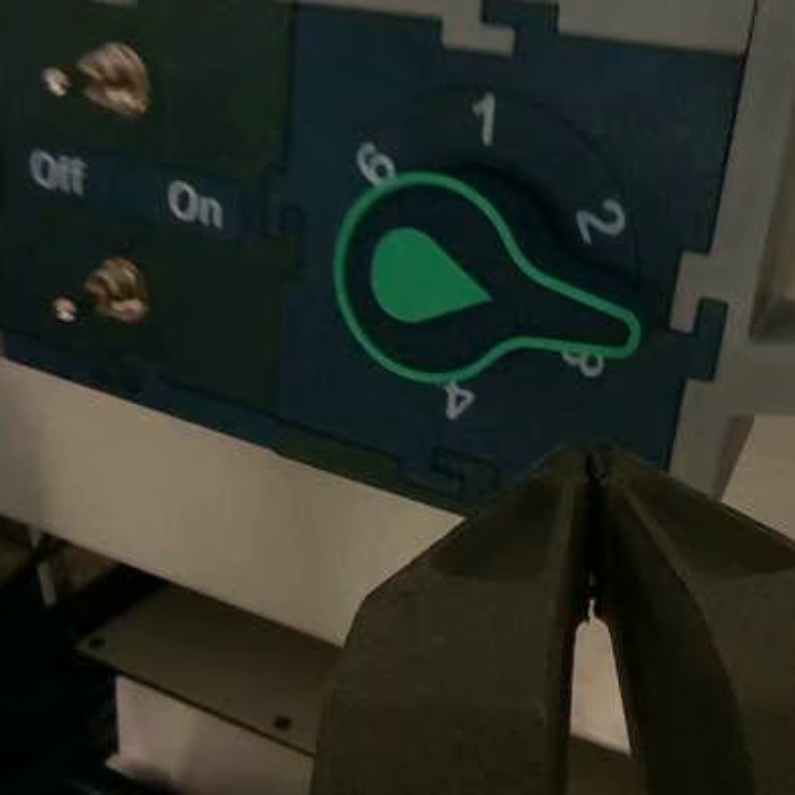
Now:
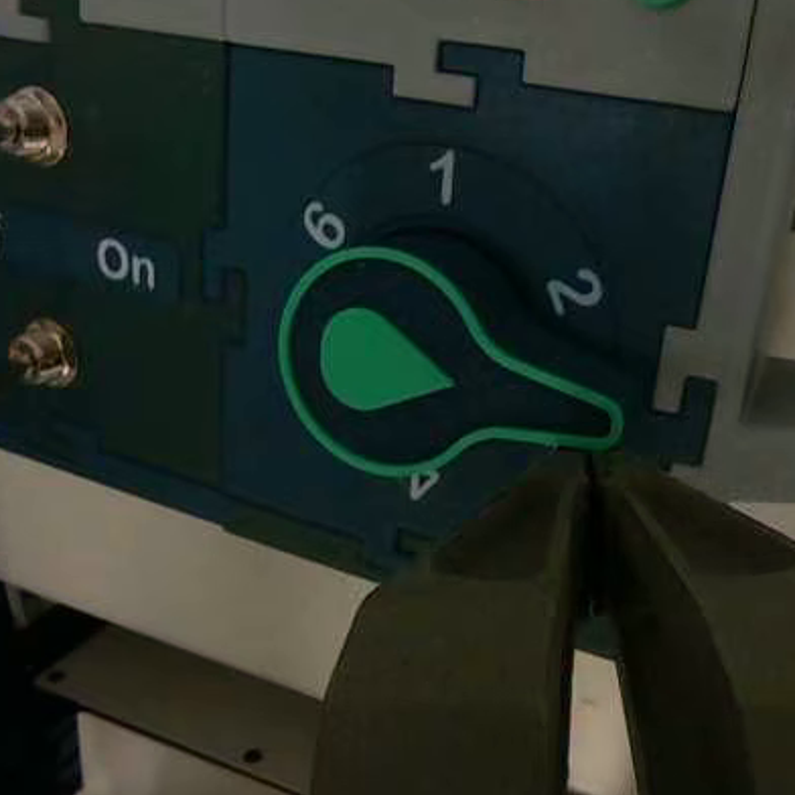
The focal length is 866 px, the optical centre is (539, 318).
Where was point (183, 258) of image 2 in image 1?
[247, 198]
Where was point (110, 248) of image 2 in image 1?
[181, 190]
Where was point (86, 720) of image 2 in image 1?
[123, 685]
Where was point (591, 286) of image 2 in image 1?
[615, 216]
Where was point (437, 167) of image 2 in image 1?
[479, 109]
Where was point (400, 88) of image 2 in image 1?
[448, 40]
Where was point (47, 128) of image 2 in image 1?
[130, 82]
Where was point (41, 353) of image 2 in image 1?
[115, 287]
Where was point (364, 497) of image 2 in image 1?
[403, 418]
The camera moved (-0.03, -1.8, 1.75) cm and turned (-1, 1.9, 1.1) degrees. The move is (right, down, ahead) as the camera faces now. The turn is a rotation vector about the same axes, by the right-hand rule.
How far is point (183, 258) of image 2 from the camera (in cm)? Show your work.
Match in image 1: (247, 198)
Lens distortion: small
With the camera's turn undone = (247, 198) rotated by (1, -1.9, -1.1) degrees = (211, 187)
Disparity in y = 187 - 258 = -71 px
Pixels from centre = 187 - 318 = -131 px
Depth = (focal length * move down - pixels from centre * move ahead) / disparity = (866 * (-1.8) - (-131) * 1.75) / (-71) = (-1558.8 - (-229.25)) / (-71) = -1329.55 / (-71) = 18.7 cm
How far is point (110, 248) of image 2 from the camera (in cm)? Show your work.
Match in image 1: (181, 190)
Lens distortion: small
With the camera's turn undone = (181, 190) rotated by (1, -1.9, -1.1) degrees = (143, 180)
Disparity in y = 180 - 248 = -68 px
Pixels from centre = 180 - 318 = -138 px
Depth = (focal length * move down - pixels from centre * move ahead) / disparity = (866 * (-1.8) - (-138) * 1.75) / (-68) = (-1558.8 - (-241.5)) / (-68) = -1317.3 / (-68) = 19.4 cm
